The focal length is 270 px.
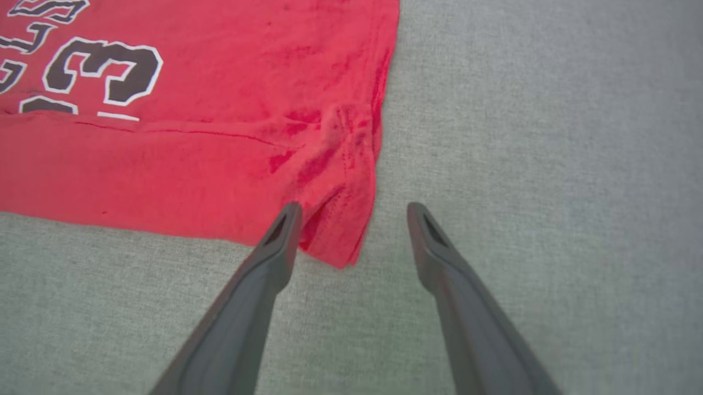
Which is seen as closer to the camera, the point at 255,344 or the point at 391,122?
the point at 255,344

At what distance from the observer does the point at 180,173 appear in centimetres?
13.8

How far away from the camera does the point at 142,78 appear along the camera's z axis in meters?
0.162

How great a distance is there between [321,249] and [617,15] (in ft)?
0.963

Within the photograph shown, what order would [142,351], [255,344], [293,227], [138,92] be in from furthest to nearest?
[138,92], [142,351], [293,227], [255,344]

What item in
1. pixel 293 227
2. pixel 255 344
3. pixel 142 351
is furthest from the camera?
pixel 142 351

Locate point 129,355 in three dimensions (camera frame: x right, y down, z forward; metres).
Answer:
(-0.110, 0.081, 0.129)

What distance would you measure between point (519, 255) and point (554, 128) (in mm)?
83

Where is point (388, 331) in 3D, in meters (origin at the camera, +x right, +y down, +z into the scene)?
(0.019, 0.067, 0.131)

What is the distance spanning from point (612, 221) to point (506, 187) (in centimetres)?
6.4

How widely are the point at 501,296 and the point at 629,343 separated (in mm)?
73

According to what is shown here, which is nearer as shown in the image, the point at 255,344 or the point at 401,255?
the point at 255,344

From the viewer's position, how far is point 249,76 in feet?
0.524

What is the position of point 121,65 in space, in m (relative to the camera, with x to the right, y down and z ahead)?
(-0.146, -0.082, 0.165)

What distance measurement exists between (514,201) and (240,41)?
190 millimetres

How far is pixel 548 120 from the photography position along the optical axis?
0.162m

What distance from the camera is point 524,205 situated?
147mm

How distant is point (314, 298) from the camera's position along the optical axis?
0.134 meters

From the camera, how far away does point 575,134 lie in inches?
6.33

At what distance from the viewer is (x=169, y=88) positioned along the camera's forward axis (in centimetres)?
16.0

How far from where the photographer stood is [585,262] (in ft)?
0.460

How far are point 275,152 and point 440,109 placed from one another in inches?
3.94
